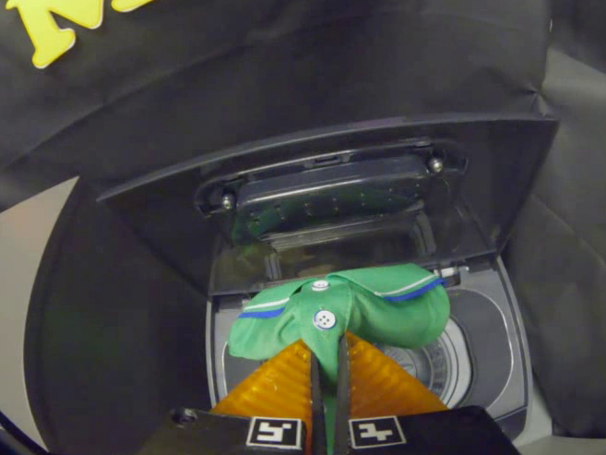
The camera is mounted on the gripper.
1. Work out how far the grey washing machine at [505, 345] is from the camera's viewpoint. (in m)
0.262 meters.
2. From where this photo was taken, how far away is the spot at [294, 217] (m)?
0.233 meters.
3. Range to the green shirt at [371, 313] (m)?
0.143 meters.
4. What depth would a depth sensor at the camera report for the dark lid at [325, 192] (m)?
0.209 meters.
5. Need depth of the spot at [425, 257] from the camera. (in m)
0.300 meters.
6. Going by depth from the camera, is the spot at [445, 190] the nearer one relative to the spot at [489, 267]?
Yes.
